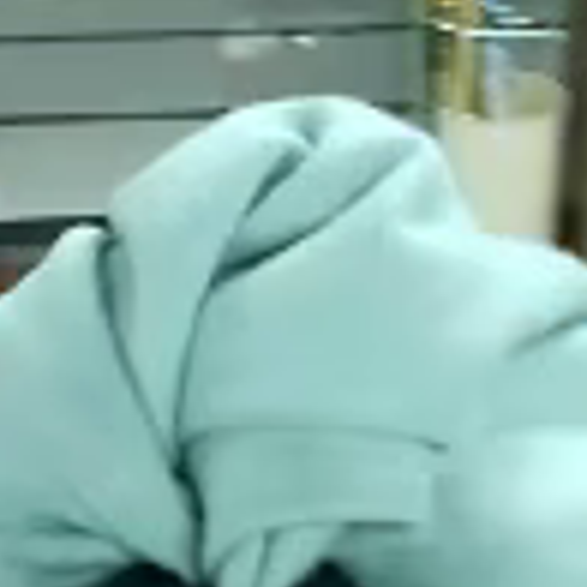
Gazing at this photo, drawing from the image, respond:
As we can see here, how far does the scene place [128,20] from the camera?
1886 millimetres

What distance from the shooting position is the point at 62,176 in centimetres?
155.7

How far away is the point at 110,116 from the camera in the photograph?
1.699 m

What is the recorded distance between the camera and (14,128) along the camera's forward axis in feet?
5.472
